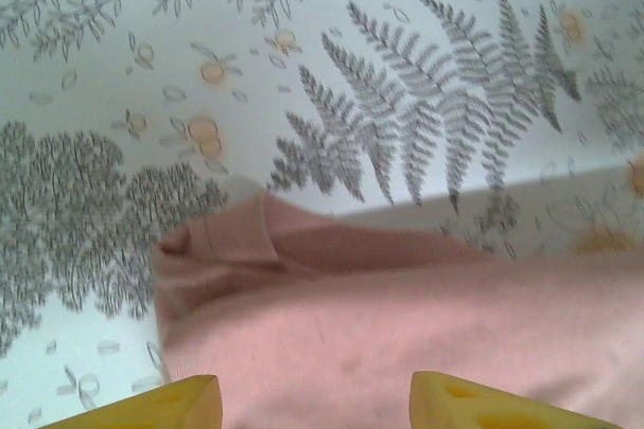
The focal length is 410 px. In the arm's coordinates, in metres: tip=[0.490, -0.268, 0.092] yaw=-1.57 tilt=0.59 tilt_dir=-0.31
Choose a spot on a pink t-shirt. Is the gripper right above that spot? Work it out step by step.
Pink t-shirt: pixel (389, 346)
Spot straight below the gripper: (287, 355)
Offset right in the image ~ 0.035 m
Offset up in the image ~ 0.002 m
Image right, in the arm's axes = (cos(yaw), sin(yaw)) = (cos(-1.57), sin(-1.57)) = (0.001, -1.000)
Image up, in the arm's axes = (-sin(yaw), cos(yaw)) = (1.000, 0.001)
Move = offset right * image right + offset up * image up = 0.035 * (0.001, -1.000) + 0.002 * (1.000, 0.001) = (0.002, -0.035) m
New position = tip + move = (0.490, -0.268) + (0.002, -0.035) = (0.492, -0.303) m
Distance to move = sqrt(0.002**2 + (-0.035)**2) = 0.035 m
Lined up (within 0.02 m)? 0.035 >= 0.02, so no
